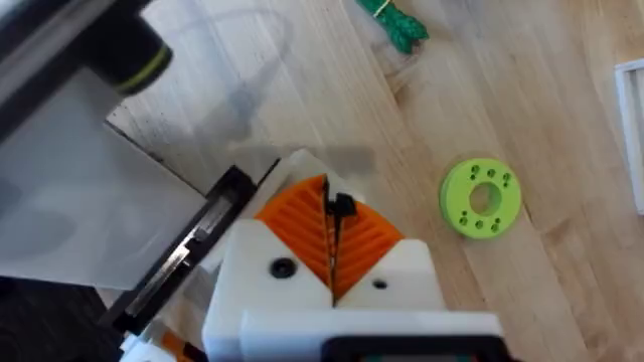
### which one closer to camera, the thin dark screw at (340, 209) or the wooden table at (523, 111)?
thin dark screw

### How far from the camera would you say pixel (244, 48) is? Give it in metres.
0.370

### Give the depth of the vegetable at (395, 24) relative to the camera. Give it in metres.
0.372

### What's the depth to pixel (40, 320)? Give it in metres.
1.207

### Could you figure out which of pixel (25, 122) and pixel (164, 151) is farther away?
pixel (164, 151)

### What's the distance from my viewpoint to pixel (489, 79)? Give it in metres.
0.412

